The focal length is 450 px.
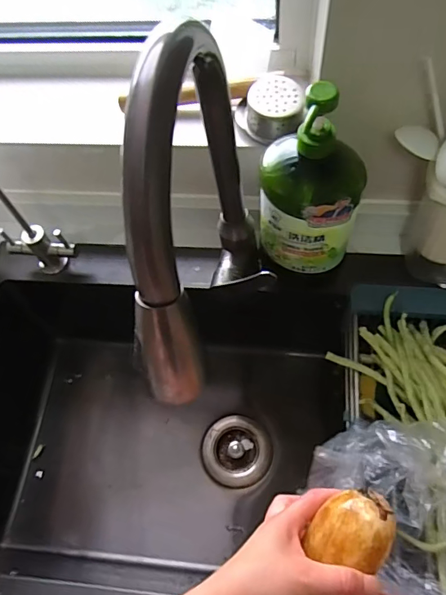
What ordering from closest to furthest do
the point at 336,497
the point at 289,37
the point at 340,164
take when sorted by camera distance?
the point at 336,497 < the point at 340,164 < the point at 289,37

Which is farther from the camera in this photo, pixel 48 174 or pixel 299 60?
pixel 48 174

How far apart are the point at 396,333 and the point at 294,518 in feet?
0.90

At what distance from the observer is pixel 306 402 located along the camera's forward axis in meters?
1.00

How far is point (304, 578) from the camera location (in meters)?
0.32

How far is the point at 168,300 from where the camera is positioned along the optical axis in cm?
28.5

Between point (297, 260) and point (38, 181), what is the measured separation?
1.526 feet

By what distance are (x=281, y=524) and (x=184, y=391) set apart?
0.14m

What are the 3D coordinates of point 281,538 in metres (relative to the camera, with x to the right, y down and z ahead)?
(0.046, 0.190, 0.356)

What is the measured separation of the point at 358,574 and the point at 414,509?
0.14 meters

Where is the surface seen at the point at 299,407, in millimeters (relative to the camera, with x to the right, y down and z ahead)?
(169, 243, 998)

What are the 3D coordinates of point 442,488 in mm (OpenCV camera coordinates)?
(215, 187, 442)

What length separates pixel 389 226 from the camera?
2.054 feet

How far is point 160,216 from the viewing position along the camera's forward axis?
0.832 ft

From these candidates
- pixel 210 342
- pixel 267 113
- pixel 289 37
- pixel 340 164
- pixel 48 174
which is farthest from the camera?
pixel 210 342

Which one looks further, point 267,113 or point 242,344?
point 242,344

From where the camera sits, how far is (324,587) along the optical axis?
32.2 centimetres

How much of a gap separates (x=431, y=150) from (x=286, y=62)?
0.783 feet

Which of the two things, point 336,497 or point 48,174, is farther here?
point 48,174

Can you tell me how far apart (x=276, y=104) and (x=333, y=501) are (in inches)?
16.18

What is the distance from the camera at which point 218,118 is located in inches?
15.55

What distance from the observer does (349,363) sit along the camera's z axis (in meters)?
0.57

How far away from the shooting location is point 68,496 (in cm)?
93.2
